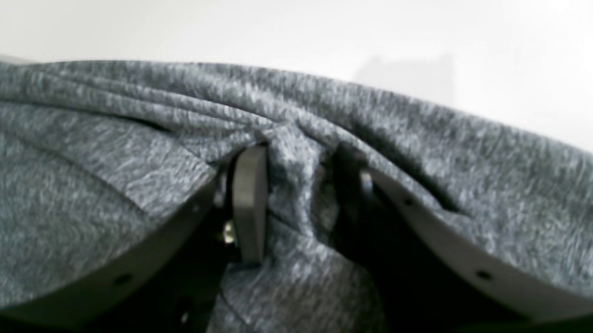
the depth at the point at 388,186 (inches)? 3.2 in
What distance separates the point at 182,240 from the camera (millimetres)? 66 mm
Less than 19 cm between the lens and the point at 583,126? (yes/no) yes
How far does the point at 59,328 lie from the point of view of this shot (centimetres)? 4.2 cm
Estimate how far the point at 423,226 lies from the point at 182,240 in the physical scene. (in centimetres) 6.0 cm
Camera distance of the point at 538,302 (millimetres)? 45 mm
